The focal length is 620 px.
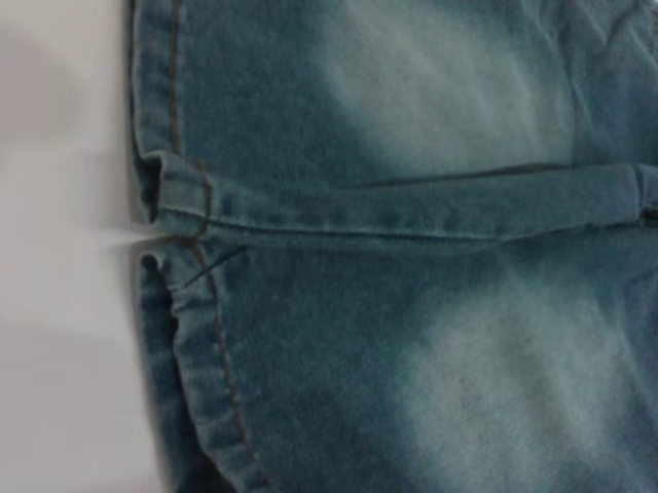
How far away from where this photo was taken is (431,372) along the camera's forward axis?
257 mm

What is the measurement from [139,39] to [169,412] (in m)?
0.122

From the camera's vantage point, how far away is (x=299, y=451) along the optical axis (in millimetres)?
212

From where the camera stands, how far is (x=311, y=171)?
243 millimetres

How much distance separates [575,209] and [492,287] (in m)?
0.050

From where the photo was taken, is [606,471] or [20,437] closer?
[20,437]

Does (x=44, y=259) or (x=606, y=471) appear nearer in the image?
(x=44, y=259)

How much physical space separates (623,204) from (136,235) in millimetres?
230

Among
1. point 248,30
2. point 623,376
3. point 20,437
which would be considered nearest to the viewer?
point 20,437

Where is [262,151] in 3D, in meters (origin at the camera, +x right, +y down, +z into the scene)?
(-0.022, -0.036, 0.231)

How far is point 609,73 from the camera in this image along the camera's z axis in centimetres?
39.8

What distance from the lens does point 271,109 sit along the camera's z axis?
0.781ft

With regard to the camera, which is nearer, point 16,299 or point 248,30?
point 16,299

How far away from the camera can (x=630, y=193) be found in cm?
31.2

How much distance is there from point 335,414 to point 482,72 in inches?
7.83

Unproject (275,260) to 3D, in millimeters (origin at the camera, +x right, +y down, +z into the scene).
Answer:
(-17, 4, 221)

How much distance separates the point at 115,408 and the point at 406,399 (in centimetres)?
11.2

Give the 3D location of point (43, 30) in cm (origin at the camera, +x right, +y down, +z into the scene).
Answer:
(-8.6, -6.8, 19.5)

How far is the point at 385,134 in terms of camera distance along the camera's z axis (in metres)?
0.273

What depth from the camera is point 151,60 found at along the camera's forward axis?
21.1cm

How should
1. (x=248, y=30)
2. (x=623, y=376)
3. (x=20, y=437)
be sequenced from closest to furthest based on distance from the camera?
(x=20, y=437) → (x=248, y=30) → (x=623, y=376)

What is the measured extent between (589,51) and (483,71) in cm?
10.8

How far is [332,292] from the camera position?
9.26 inches
